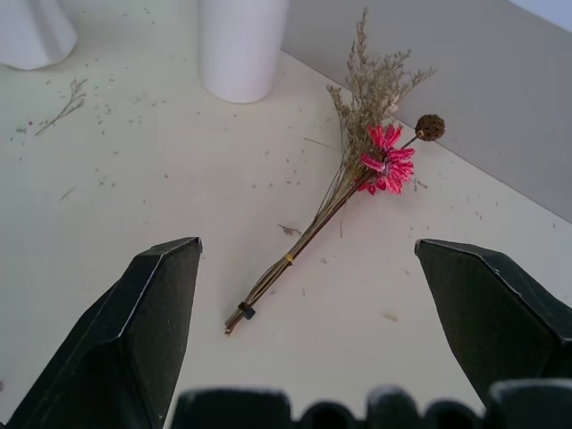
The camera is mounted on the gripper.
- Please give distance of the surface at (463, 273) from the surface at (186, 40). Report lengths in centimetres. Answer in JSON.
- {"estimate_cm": 39.9}
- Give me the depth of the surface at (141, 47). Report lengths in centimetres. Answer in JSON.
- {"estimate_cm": 36.8}
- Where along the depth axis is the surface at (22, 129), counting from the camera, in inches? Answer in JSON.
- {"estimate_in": 11.4}
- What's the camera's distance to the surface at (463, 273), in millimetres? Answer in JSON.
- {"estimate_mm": 81}
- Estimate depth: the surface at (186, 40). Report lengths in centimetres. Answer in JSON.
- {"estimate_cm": 38.9}
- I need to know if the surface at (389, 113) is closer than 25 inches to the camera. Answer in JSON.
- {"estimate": true}
